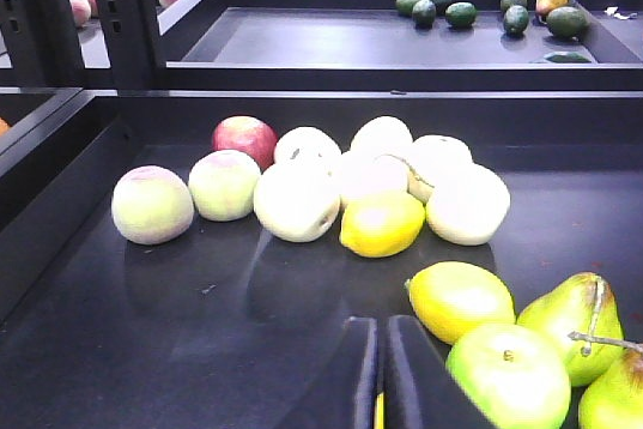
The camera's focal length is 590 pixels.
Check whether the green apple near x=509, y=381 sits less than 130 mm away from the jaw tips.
No
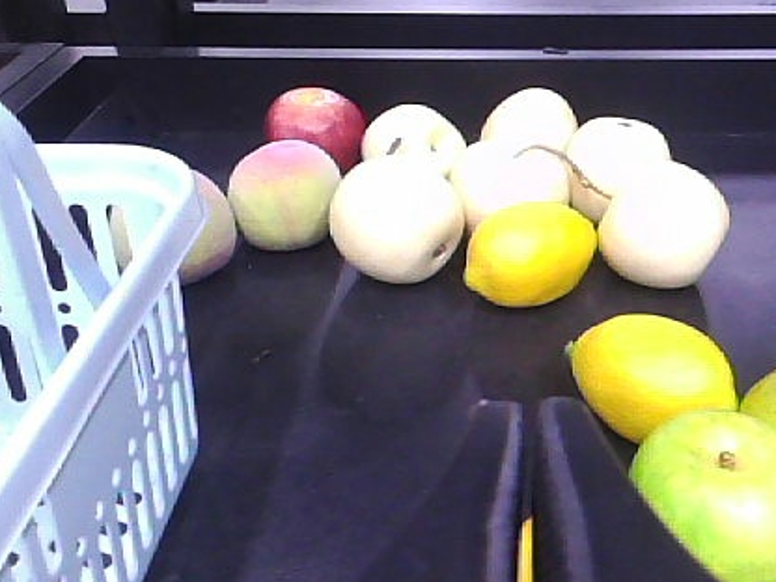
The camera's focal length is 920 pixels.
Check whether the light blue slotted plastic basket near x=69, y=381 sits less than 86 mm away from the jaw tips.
No
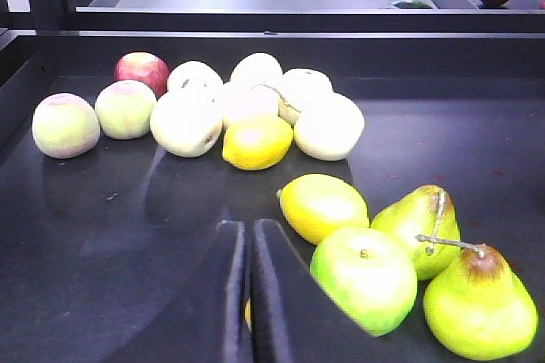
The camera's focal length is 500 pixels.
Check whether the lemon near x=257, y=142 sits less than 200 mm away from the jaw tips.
No
